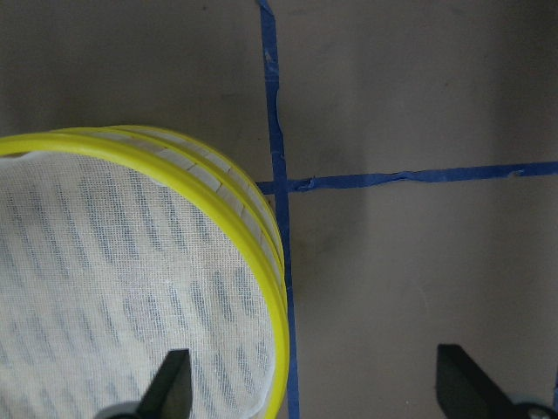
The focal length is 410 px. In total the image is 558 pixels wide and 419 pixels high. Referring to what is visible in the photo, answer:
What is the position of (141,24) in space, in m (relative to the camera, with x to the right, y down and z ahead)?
(-0.095, -0.126, 0.275)

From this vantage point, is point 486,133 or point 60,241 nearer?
point 60,241

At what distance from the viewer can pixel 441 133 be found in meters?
0.30

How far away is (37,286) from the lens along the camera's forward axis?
9.12 inches

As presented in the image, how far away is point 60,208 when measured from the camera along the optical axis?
0.22 metres

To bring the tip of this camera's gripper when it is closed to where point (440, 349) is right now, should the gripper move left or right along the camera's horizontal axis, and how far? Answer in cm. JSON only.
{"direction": "right", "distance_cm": 4.5}

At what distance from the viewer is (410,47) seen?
0.28m

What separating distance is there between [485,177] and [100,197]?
0.873ft

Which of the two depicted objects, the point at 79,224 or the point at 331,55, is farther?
the point at 331,55

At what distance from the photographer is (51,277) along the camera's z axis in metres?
0.23

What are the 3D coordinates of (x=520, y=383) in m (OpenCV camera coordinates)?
(0.211, 0.153, 0.353)

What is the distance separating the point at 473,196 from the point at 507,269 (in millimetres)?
69

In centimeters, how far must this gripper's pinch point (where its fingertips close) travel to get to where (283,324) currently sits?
4.3

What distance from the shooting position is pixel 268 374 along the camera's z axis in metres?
0.23

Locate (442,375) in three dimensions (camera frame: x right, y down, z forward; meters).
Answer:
(0.057, 0.058, 0.142)

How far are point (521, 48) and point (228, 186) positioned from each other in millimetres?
228

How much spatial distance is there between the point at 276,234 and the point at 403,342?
0.15m

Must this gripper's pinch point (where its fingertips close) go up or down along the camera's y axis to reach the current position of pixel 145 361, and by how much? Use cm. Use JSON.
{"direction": "down", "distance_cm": 3.4}

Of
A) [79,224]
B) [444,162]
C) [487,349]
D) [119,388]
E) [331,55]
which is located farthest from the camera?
[487,349]

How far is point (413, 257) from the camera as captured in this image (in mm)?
321

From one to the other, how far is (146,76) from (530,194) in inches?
11.71

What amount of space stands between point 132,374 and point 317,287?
149mm

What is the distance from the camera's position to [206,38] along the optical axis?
278mm

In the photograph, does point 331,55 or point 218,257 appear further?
point 331,55

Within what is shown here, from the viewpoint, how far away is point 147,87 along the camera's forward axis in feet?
0.94

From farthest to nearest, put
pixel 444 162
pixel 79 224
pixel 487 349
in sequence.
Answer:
pixel 487 349 → pixel 444 162 → pixel 79 224

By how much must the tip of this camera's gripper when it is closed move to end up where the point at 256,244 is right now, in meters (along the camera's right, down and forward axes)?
(-0.023, -0.040, 0.037)
